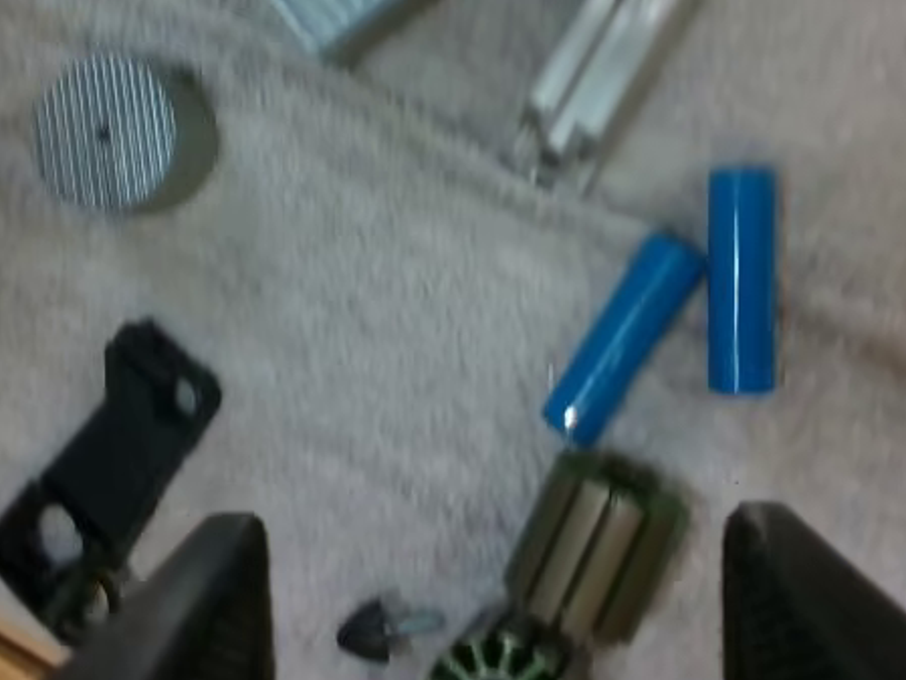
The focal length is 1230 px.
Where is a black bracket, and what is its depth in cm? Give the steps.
Position in the image: (59, 547)
Edge pixels: (28, 606), (190, 358)
Span in the image = sqrt((190 - 28)**2 + (606 - 358)**2) = 296 px
Actual span ~ 9.2 cm
Depth = focal length * actual span / span in the image = 1230 * 9.2 / 296 = 38.2 cm
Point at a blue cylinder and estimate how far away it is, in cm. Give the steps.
Position in the image: (664, 271)
Edge pixels: (561, 433), (683, 243)
Span in the image = sqrt((683 - 561)**2 + (433 - 243)**2) = 226 px
Actual span ~ 6.4 cm
Depth = focal length * actual span / span in the image = 1230 * 6.4 / 226 = 34.8 cm
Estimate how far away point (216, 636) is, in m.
0.092
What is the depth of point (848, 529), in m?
0.341
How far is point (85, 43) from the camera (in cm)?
41.1
